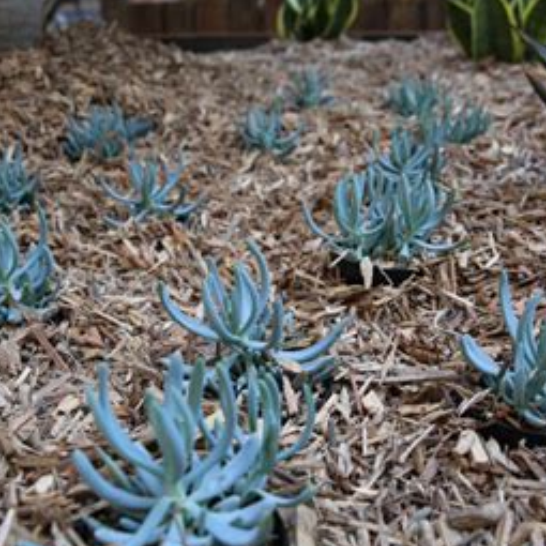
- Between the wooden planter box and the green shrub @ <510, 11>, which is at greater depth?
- The wooden planter box is further.
